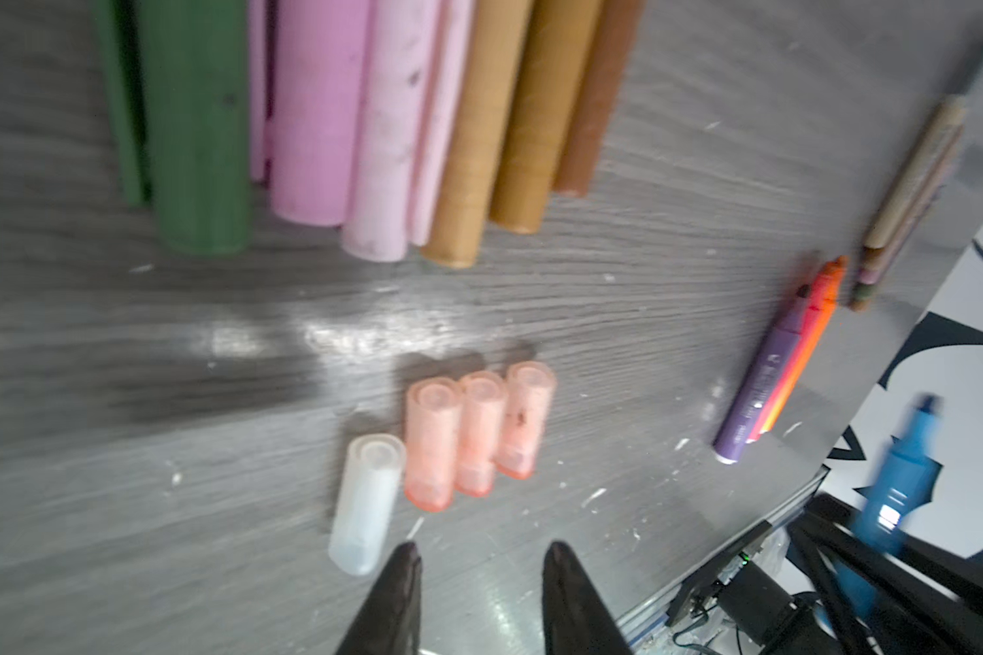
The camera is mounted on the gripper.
**Lining up with the translucent pinkish pen cap near (x=531, y=378) — what's the left/right and up/down move for the gripper in inches?**
0.7 in right / 0.5 in up

**Tell me the sideways offset of the orange pen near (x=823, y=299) relative to the end effector.
[A] 7.8 in left
[B] 7.8 in right**
[B]

**Is the translucent pinkish pen cap near (x=531, y=378) still farther away than 1.2 in along the line the tool tip is pointing?
[A] Yes
[B] No**
[A]

**If the hand keeps moving straight where it points, how far until the fingertips are level with the orange pen?
[A] 6.6 in
[B] 4.0 in**
[A]

